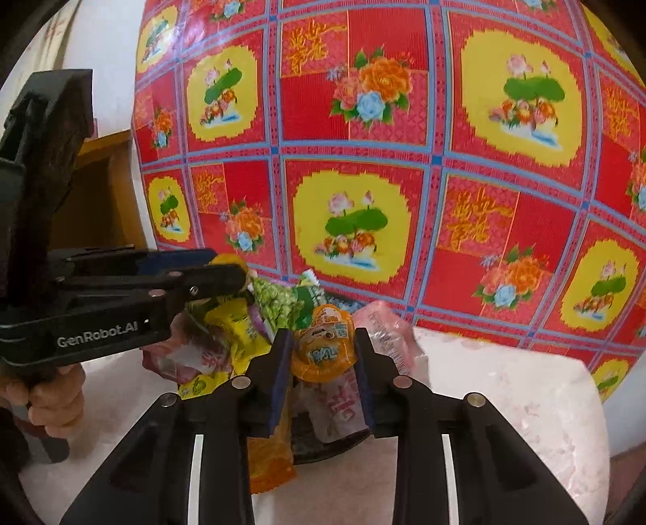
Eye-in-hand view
To pick up the orange round packet at [324, 354], how wide is it across? [inches] Roughly is fine. Number only.
1
